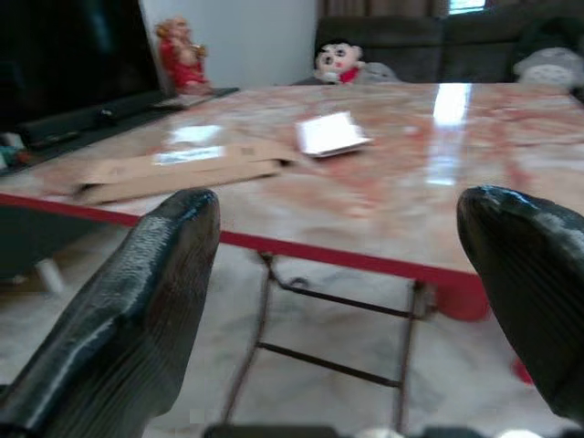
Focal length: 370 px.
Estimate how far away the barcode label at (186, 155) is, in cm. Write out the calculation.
Physical size ≈ 10.5 cm
Opposite edges: (154, 160), (224, 150)
Size in the image = √((224 − 154)² + (160 − 150)²) = 71 px
Depth = focal length × physical size / size in the image = 370 × 10.5 / 71 = 54.7 cm
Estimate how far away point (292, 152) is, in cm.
55.8
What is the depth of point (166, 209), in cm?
7.9
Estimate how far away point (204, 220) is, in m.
0.085
